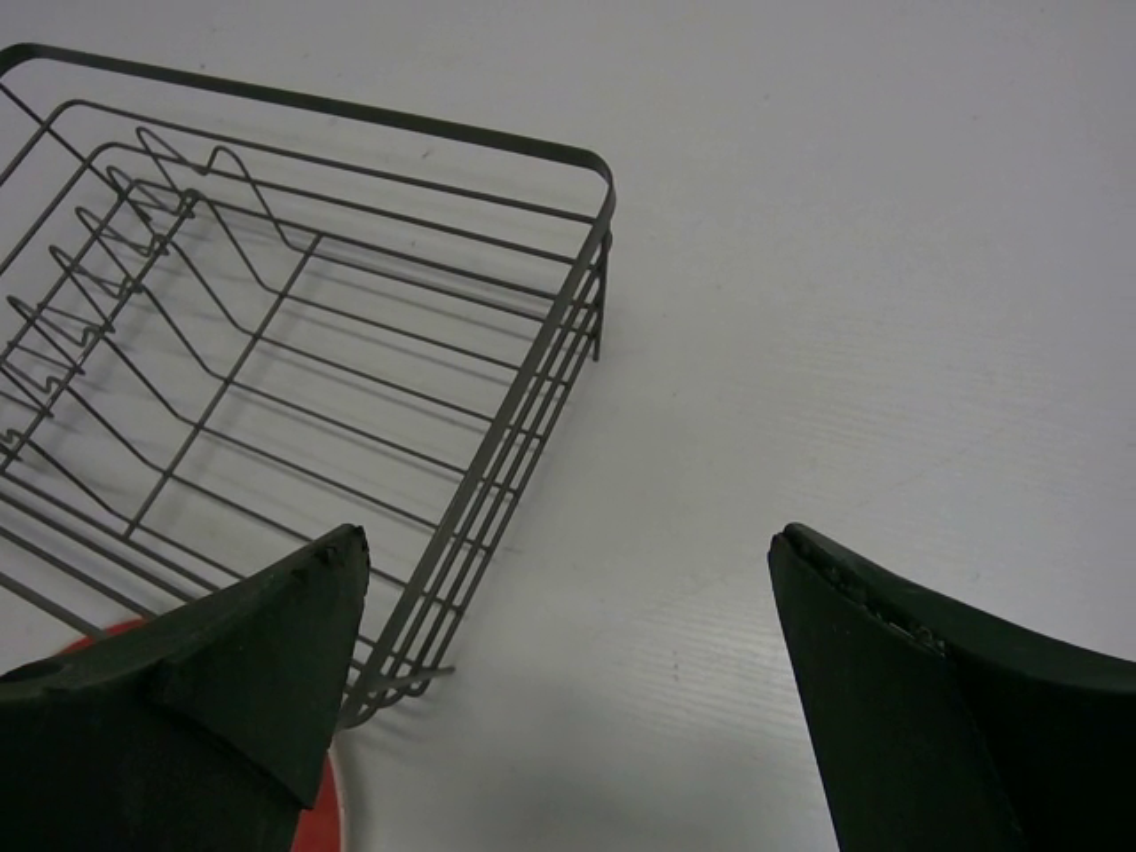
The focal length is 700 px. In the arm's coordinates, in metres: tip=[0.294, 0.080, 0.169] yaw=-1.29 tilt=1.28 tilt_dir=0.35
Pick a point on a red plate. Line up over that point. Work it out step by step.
Red plate: pixel (322, 824)
Going straight down, the gripper lands at: (657, 649)
Offset right in the picture ≈ -0.141 m
Offset up in the picture ≈ -0.069 m
Picture right, in the arm's axes = (cos(yaw), sin(yaw)) = (cos(-1.29), sin(-1.29)) = (0.277, -0.961)
Picture up, in the arm's axes = (-sin(yaw), cos(yaw)) = (0.961, 0.277)
Move = offset right · picture right + offset up · picture up = -0.141 · (0.277, -0.961) + (-0.069) · (0.961, 0.277) = (-0.105, 0.116) m
Target = tip + move = (0.294, 0.080) + (-0.105, 0.116) = (0.189, 0.196) m
Distance to move = √((-0.105)² + 0.116²) = 0.156 m
Lined up before moving (within 0.02 m)? 0.156 ≥ 0.02, so no
